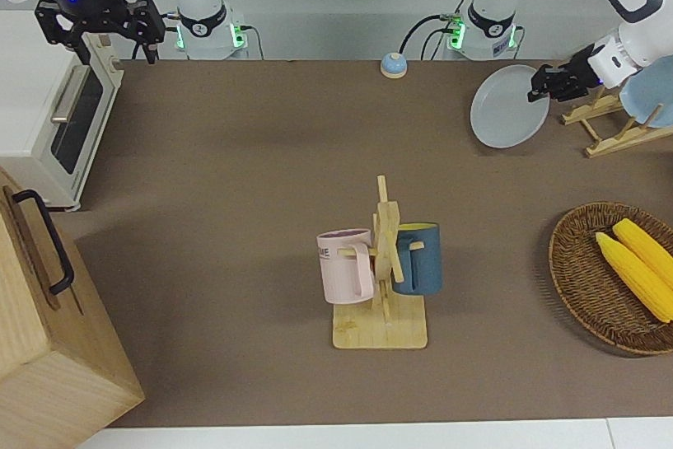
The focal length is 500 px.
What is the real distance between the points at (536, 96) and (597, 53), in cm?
18.9
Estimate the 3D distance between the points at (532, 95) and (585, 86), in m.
0.116
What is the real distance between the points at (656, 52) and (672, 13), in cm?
6.7
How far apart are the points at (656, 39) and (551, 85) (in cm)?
21.5
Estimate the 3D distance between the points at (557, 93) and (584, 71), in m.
0.095
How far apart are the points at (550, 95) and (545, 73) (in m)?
0.081
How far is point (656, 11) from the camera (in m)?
0.808
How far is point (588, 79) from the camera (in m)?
0.930
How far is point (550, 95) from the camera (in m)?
1.028
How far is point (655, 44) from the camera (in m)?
0.824
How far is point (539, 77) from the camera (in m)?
0.985
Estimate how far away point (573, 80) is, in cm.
97.2
